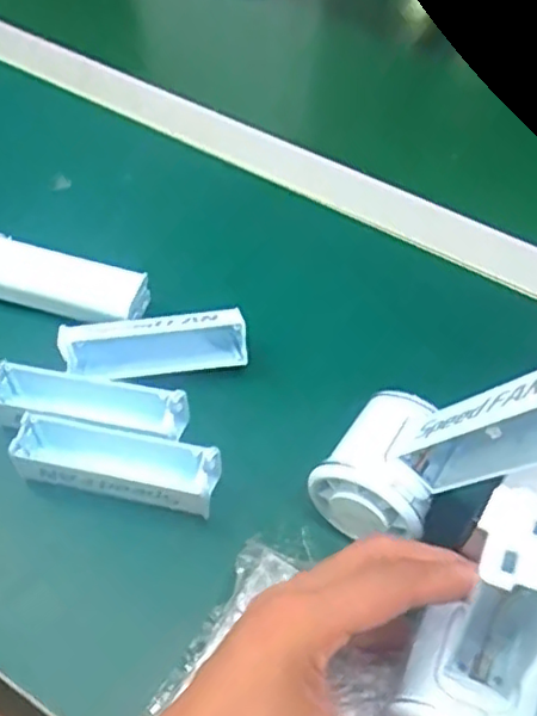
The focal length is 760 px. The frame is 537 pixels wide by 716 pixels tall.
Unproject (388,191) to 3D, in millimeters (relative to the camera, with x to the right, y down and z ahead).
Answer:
(104, -145, 680)

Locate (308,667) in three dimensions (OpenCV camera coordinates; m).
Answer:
(0.014, 0.111, 0.265)

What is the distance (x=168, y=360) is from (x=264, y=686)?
0.212 m

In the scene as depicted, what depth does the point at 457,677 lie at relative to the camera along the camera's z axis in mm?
283

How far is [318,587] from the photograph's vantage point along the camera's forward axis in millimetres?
285

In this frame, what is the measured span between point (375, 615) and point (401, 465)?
0.081 metres

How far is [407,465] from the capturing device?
338mm

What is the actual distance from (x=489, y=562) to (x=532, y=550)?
0.042 ft

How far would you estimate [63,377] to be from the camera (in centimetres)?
40.1

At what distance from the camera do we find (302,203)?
69.9cm

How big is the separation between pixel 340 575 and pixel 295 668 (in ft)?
0.135

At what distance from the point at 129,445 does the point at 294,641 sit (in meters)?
0.151

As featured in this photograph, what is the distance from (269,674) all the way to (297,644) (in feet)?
0.048

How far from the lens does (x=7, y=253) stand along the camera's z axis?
0.452 m

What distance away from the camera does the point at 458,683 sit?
0.927ft

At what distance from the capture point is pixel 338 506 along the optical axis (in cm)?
36.1

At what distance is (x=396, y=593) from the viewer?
27.9cm

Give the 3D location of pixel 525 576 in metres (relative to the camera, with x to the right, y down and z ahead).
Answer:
(0.071, 0.061, 0.209)
